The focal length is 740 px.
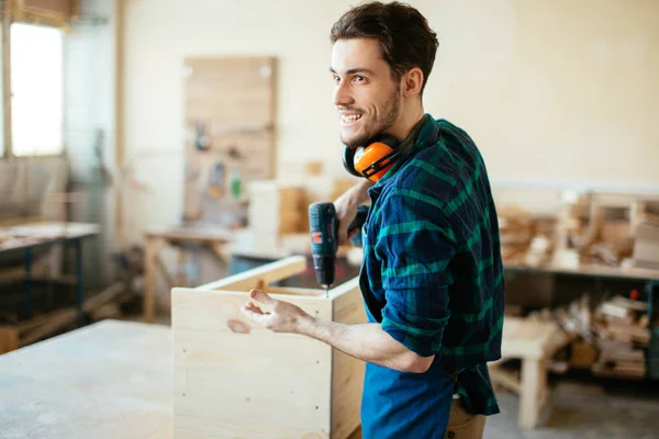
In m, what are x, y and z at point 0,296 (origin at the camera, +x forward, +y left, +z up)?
(5.32, 2.36, -0.56)

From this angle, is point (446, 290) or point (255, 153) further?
point (255, 153)

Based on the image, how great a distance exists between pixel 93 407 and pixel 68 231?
3658mm

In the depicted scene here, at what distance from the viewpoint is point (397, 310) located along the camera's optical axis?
4.11 feet

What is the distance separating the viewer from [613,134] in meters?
4.84

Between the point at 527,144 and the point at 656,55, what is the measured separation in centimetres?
96

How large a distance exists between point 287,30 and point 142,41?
1.33 meters

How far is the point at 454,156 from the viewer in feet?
4.68

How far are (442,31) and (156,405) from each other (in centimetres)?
386

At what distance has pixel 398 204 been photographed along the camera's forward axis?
4.13ft

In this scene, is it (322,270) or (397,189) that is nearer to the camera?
(397,189)

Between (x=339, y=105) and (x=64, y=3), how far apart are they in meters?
5.39

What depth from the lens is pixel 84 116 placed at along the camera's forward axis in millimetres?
6199

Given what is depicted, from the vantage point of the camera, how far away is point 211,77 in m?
5.82

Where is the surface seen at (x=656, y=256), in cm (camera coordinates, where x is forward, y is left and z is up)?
(428, -189, -21)

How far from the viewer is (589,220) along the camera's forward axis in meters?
4.73

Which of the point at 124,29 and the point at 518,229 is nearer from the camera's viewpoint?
the point at 518,229

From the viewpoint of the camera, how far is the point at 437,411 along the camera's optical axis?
56.1 inches

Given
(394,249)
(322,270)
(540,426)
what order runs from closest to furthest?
1. (394,249)
2. (322,270)
3. (540,426)

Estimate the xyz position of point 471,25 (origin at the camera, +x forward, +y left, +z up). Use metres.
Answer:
(5.05, -0.97, 1.32)

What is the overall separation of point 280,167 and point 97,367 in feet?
11.9

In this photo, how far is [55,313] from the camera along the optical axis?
541 centimetres

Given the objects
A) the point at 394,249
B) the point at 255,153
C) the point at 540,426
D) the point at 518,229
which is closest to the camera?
the point at 394,249
